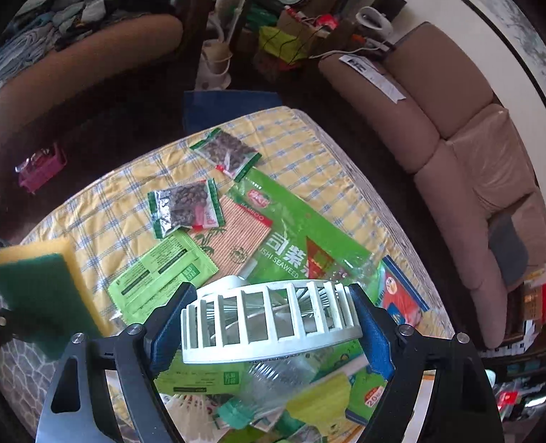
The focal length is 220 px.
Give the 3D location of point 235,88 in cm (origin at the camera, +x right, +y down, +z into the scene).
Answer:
(-19.4, -70.4, 99.9)

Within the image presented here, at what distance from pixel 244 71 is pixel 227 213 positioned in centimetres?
119.4

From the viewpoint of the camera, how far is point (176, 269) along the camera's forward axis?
22.0 centimetres

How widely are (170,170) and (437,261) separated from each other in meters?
1.064

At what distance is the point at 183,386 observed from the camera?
5.71 inches

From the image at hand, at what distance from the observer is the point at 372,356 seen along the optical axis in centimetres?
7.1

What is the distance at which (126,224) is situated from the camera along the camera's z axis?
226 millimetres

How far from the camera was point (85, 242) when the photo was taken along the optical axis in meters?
0.195

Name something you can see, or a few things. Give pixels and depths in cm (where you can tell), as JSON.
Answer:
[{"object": "brown sofa", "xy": [453, 141]}, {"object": "bamboo sushi mat pack", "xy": [236, 233], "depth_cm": 26.3}, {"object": "green sachet", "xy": [161, 275], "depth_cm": 21.2}, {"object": "small white hand fan", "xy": [272, 318], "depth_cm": 7.3}]

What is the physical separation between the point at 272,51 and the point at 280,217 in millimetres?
1061

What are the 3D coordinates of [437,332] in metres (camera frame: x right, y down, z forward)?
(0.385, 0.257, 0.356)

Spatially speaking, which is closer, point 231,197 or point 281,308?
point 281,308

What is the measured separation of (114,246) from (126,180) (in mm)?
91

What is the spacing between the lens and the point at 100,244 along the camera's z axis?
0.204 meters

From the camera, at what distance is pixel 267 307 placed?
0.076 metres

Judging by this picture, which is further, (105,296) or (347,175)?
(347,175)

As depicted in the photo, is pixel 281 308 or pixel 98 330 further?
pixel 98 330

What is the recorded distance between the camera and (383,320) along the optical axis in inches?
2.94
